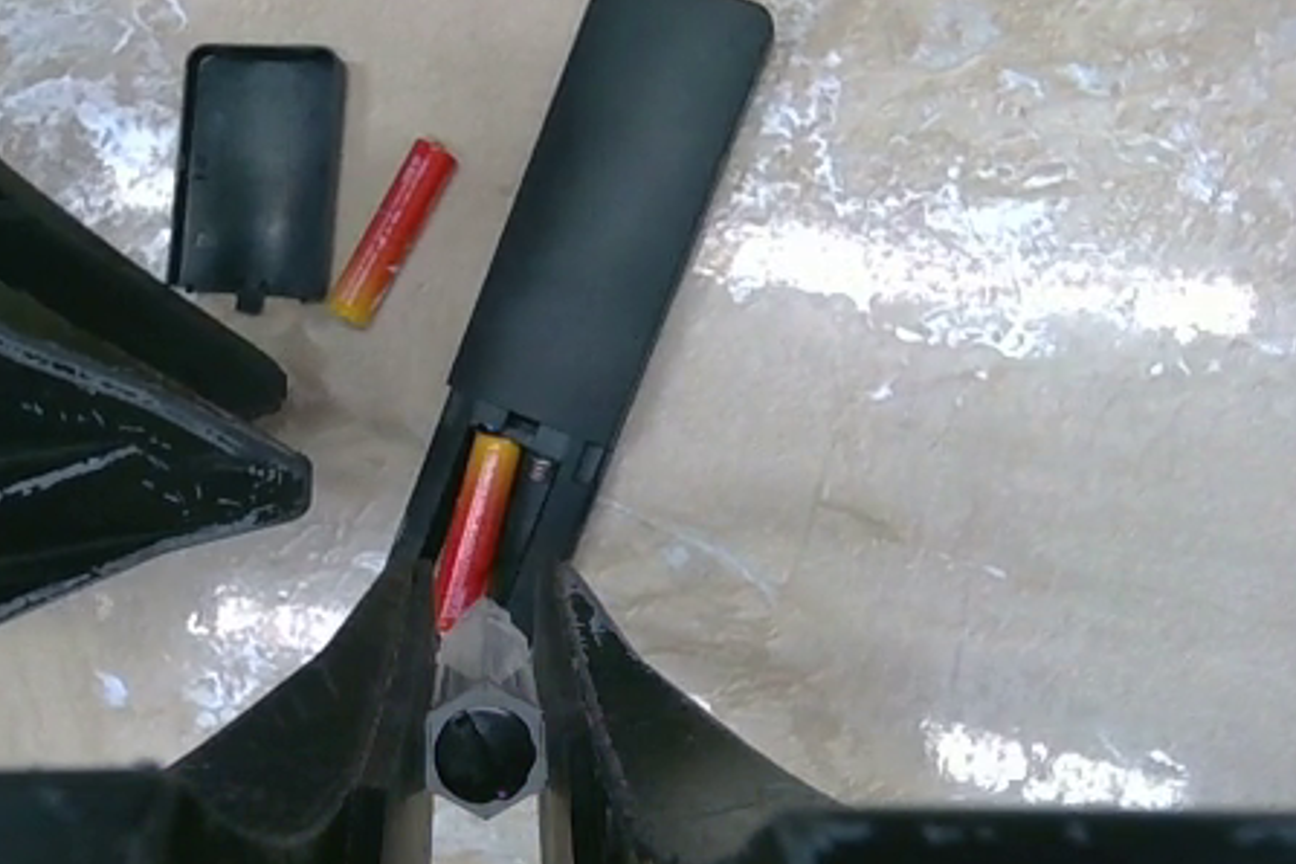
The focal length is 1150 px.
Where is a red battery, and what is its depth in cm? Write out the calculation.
Location: (413, 192)
Edge pixels: (345, 317), (441, 145)
Size in the image = √((441 - 345)² + (317 - 145)²) = 197 px
Actual size ≈ 4.3 cm
Depth = focal length × actual size / size in the image = 1150 × 4.3 / 197 = 25.1 cm
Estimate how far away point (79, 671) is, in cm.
28.0
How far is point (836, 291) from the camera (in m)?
0.23
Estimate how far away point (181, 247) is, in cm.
26.6
